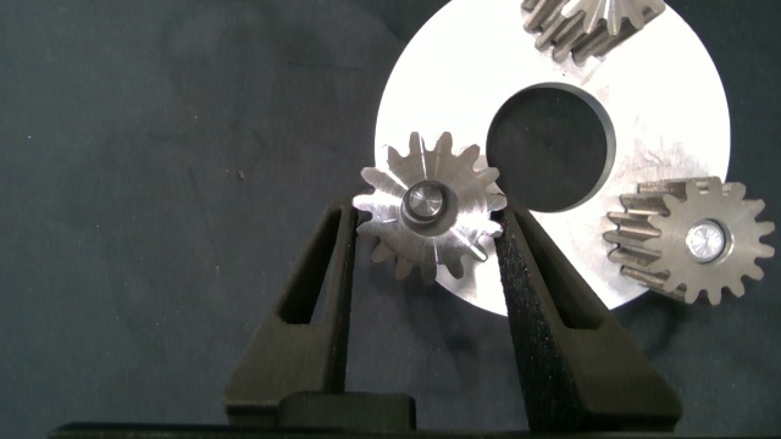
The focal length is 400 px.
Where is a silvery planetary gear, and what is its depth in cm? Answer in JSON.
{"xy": [430, 205], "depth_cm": 11.1}
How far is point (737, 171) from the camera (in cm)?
16.4
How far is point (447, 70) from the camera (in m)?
0.160
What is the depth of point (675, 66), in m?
0.157
